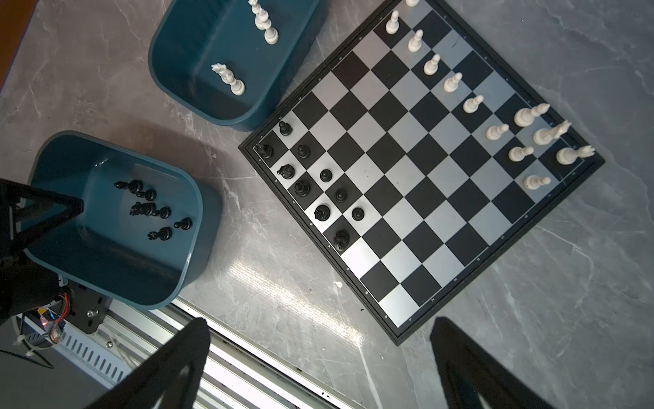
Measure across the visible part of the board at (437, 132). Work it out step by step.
True size: about 31.6 cm
Edge pixels: (314, 243), (511, 67)
Apparent size = sqrt((511 - 314)^2 + (243 - 67)^2) = 264 px
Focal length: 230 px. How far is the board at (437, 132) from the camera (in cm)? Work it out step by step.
Depth = focal length * true size / apparent size = 230 * 31.6 / 264 = 27.5 cm
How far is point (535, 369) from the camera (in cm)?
28.3
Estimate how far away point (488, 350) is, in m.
0.289
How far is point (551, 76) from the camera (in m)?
0.295
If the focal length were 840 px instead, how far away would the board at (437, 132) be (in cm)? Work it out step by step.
Depth = focal length * true size / apparent size = 840 * 31.6 / 264 = 100.5 cm
